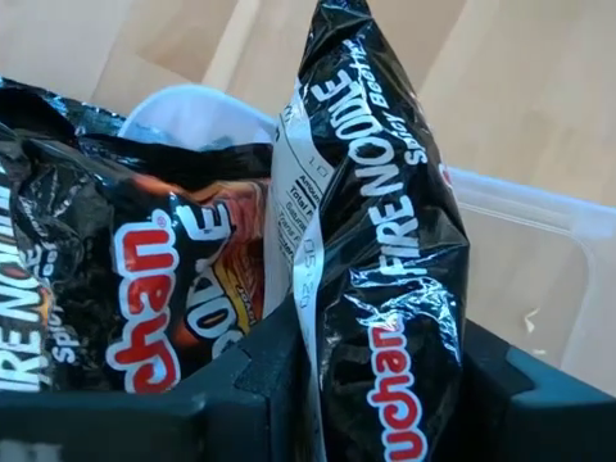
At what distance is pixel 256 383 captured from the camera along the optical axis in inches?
2.41

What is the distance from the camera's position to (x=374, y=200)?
0.253ft

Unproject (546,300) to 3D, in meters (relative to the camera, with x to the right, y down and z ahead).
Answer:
(0.107, 0.031, 0.182)

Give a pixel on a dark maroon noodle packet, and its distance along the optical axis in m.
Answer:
(379, 231), 0.076 m

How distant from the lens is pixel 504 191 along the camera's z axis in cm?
18.0

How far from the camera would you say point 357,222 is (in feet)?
0.253

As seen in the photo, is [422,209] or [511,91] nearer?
[422,209]

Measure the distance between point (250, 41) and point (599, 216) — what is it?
0.172 meters

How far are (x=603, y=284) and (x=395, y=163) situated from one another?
0.516 feet

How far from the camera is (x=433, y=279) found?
0.073 meters

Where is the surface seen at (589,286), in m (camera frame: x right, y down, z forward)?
(0.125, 0.025, 0.180)

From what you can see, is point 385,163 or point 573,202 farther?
point 573,202

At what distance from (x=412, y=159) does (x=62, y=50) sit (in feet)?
0.640

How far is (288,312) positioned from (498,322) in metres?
0.134

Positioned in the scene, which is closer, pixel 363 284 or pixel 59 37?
pixel 363 284

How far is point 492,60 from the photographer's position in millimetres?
176

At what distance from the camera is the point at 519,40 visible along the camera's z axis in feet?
0.571

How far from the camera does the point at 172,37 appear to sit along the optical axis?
191mm
